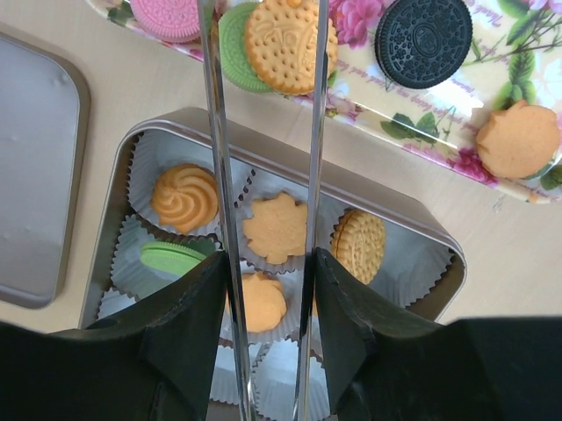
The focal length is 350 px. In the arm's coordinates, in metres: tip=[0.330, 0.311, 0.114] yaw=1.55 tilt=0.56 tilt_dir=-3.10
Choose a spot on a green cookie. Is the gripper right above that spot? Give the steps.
Green cookie: pixel (239, 72)
Going straight down, the gripper lands at: (278, 210)
Error right in the picture ≈ -0.017 m
Error up in the picture ≈ 0.078 m
Picture right, in the arm's axes = (cos(yaw), sin(yaw)) = (cos(1.55), sin(1.55)) = (0.021, 1.000)
Picture up, in the arm's axes = (-sin(yaw), cos(yaw)) = (-1.000, 0.021)
Move = error right × picture right + error up × picture up = -0.017 × (0.021, 1.000) + 0.078 × (-1.000, 0.021) = (-0.078, -0.015) m
New position = tip + move = (0.330, 0.311) + (-0.078, -0.015) = (0.252, 0.296) m
Length of the move = √((-0.078)² + (-0.015)²) = 0.079 m
Lined up (within 0.02 m)? 0.079 ≥ 0.02, so no
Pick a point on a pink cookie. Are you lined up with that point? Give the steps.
Pink cookie: pixel (169, 19)
Going straight down, the gripper lands at: (278, 210)
Error right in the picture ≈ -0.051 m
Error up in the picture ≈ 0.103 m
Picture right, in the arm's axes = (cos(yaw), sin(yaw)) = (cos(1.55), sin(1.55)) = (0.021, 1.000)
Picture up, in the arm's axes = (-sin(yaw), cos(yaw)) = (-1.000, 0.021)
Move = error right × picture right + error up × picture up = -0.051 × (0.021, 1.000) + 0.103 × (-1.000, 0.021) = (-0.104, -0.049) m
New position = tip + move = (0.330, 0.311) + (-0.104, -0.049) = (0.226, 0.262) m
Length of the move = √((-0.104)² + (-0.049)²) = 0.115 m
Lined up (within 0.02 m)? 0.115 ≥ 0.02, so no
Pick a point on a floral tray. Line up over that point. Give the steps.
Floral tray: pixel (512, 65)
Going straight down, the gripper lands at: (278, 210)
Error right in the picture ≈ 0.128 m
Error up in the picture ≈ 0.081 m
Picture right, in the arm's axes = (cos(yaw), sin(yaw)) = (cos(1.55), sin(1.55)) = (0.021, 1.000)
Picture up, in the arm's axes = (-sin(yaw), cos(yaw)) = (-1.000, 0.021)
Move = error right × picture right + error up × picture up = 0.128 × (0.021, 1.000) + 0.081 × (-1.000, 0.021) = (-0.078, 0.130) m
New position = tip + move = (0.330, 0.311) + (-0.078, 0.130) = (0.252, 0.441) m
Length of the move = √((-0.078)² + 0.130²) = 0.152 m
Already lined up (within 0.02 m)? 0.152 ≥ 0.02, so no
